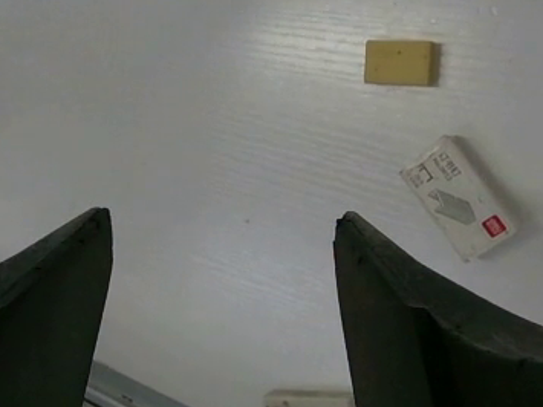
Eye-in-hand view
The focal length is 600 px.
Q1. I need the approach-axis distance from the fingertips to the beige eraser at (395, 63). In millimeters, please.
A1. 142

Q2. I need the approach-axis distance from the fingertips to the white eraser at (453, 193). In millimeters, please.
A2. 87

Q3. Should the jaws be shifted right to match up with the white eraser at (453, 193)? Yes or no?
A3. Yes

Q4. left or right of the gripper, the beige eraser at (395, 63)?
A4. right

